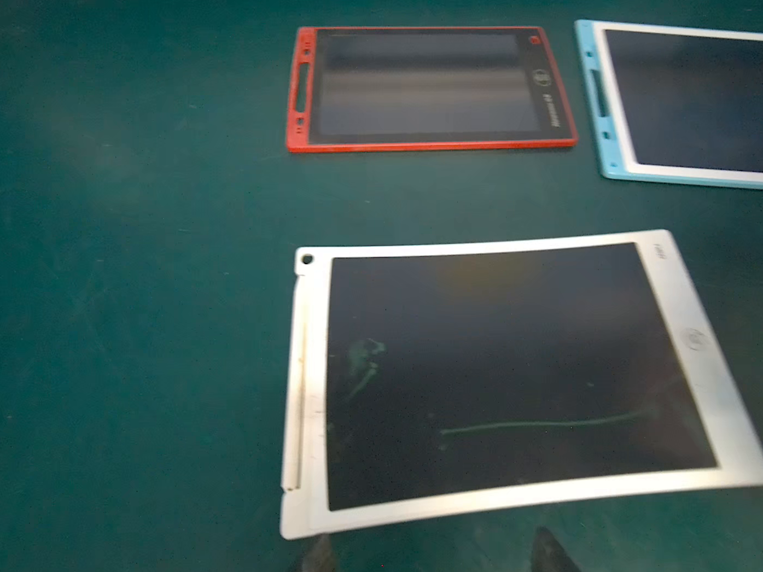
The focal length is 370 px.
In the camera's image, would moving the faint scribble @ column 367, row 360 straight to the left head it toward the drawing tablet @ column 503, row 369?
no
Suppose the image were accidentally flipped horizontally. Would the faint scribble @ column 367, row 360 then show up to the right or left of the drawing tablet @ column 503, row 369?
right
